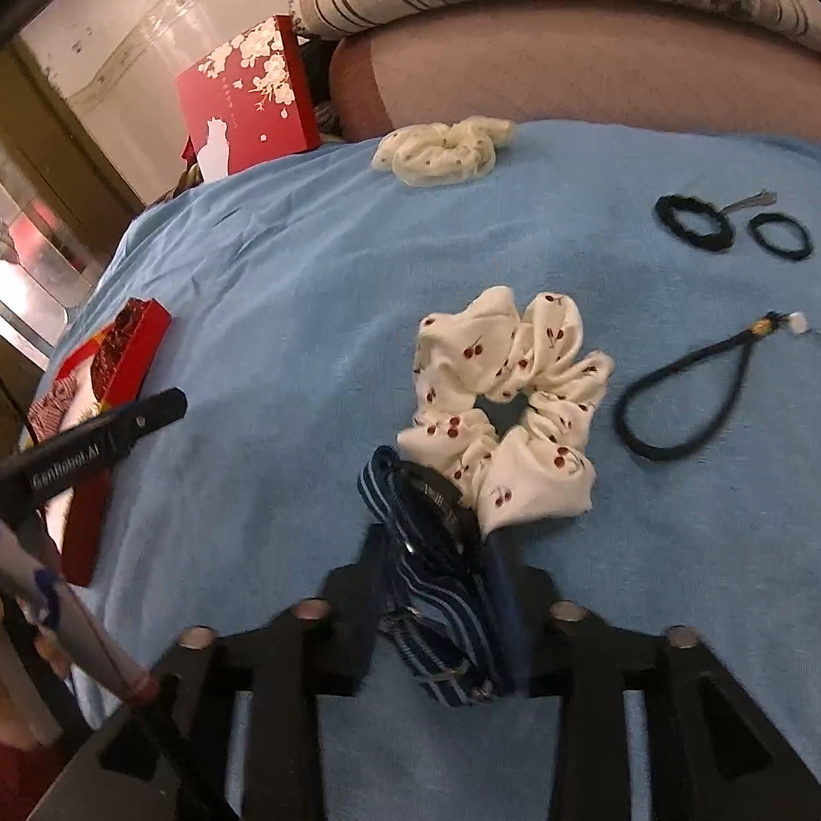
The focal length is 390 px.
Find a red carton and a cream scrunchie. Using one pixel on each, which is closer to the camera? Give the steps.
Red carton: pixel (251, 129), depth ≈ 37.7 cm
Cream scrunchie: pixel (535, 474), depth ≈ 11.6 cm
Compare the depths: 11.6 < 37.7
Answer: cream scrunchie
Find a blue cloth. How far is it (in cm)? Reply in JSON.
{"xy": [300, 235], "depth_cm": 29.2}
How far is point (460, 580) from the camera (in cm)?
10.8
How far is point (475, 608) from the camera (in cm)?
10.4
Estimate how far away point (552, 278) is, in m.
0.186
